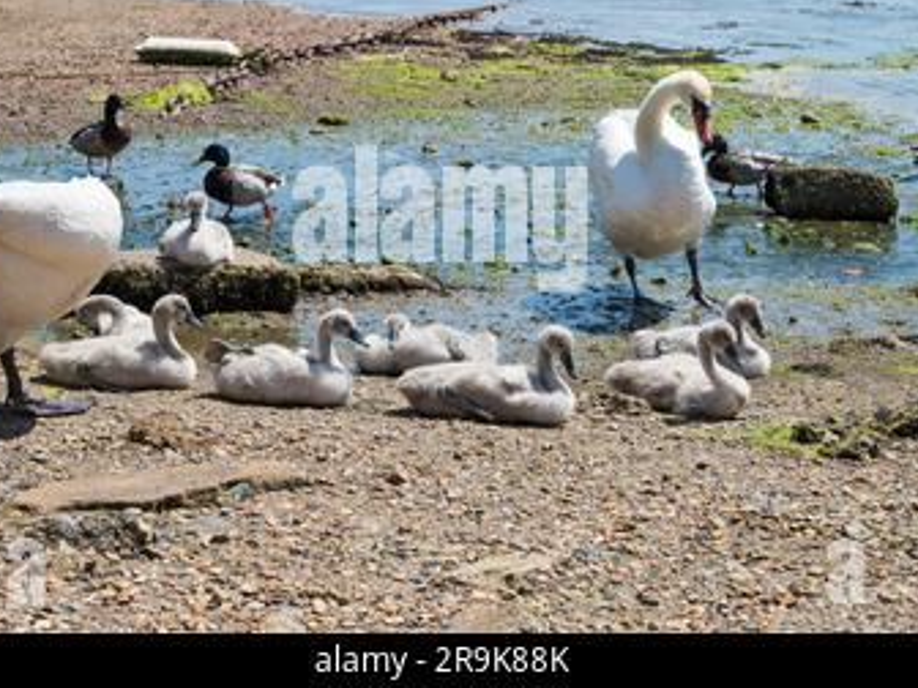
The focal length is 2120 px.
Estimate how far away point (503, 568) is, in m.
7.930
